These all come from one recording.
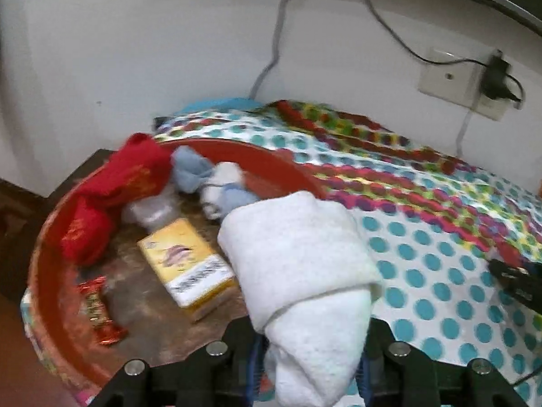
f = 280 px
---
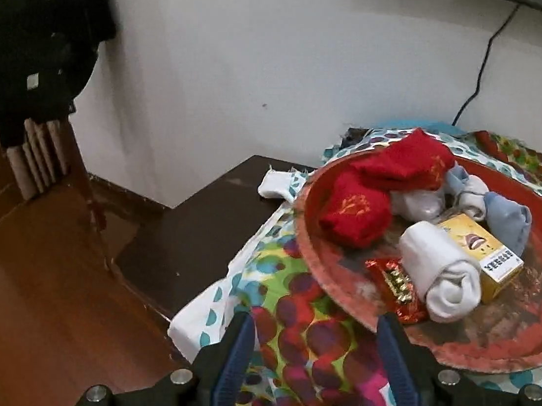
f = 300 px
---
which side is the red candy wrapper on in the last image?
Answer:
Right
